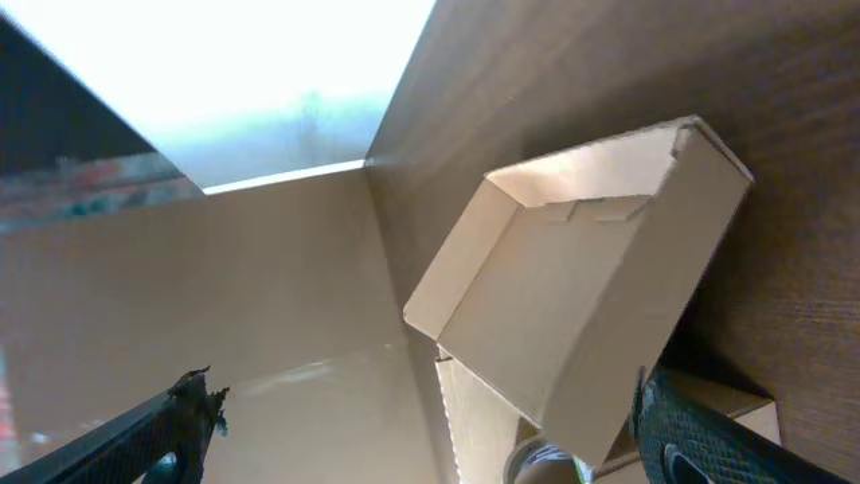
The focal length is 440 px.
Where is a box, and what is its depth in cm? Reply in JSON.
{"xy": [556, 287], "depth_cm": 25.2}
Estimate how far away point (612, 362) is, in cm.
16.4
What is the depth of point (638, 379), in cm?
16.6
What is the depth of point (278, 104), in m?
0.621
